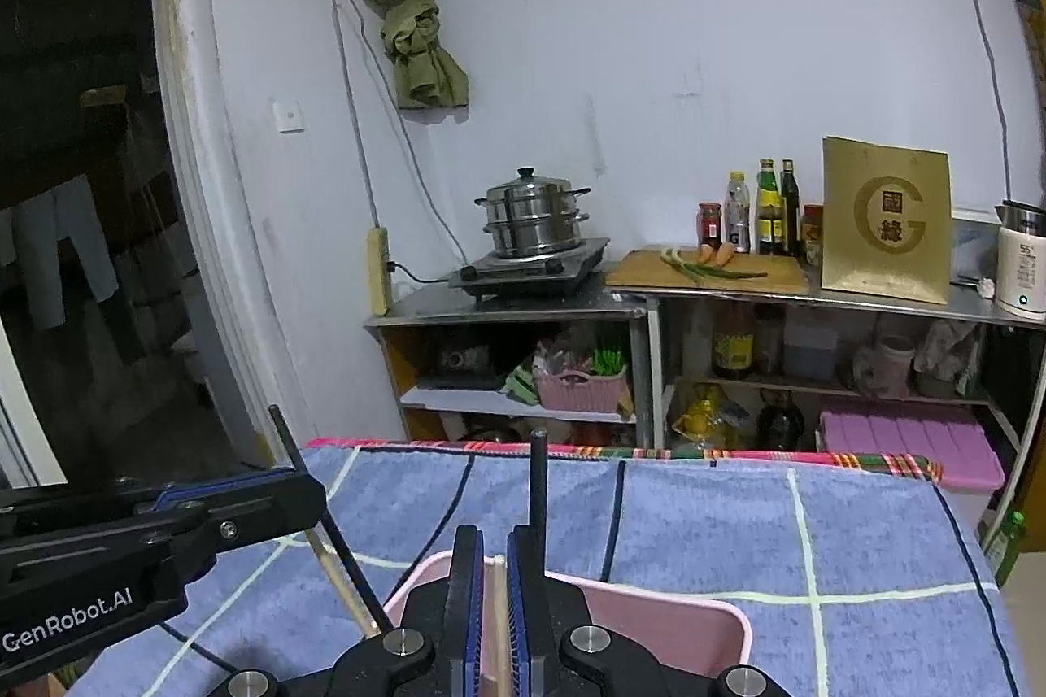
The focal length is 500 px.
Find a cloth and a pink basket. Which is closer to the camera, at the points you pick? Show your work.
Cloth: at (861, 584), depth ~ 28.7 cm
Pink basket: at (573, 389), depth ~ 117.6 cm
Depths: 28.7 < 117.6
Closer: cloth
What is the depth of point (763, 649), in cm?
27.2
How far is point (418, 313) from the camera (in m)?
1.270
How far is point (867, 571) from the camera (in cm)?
29.4
